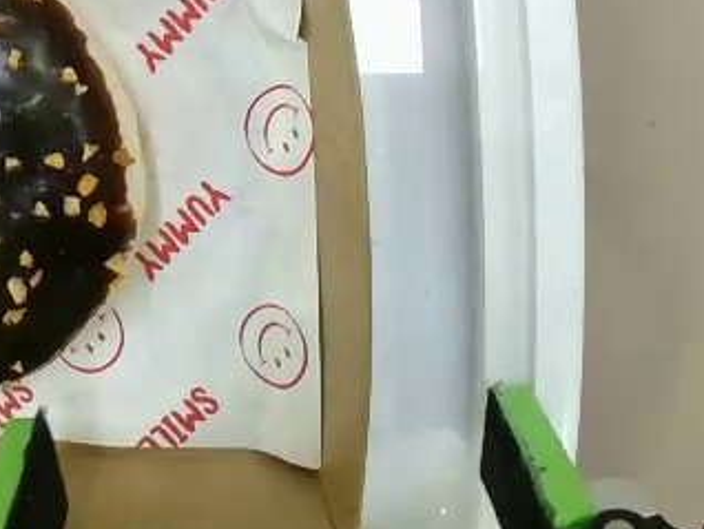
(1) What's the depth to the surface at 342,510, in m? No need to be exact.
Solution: About 0.16 m.
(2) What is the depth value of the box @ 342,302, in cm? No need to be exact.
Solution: About 16 cm.
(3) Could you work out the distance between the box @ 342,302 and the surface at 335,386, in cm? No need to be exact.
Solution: About 2 cm.
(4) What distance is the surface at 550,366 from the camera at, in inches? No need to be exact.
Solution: About 6 in.
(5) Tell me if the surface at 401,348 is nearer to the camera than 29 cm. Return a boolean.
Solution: True
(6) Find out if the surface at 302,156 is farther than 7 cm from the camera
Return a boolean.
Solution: True
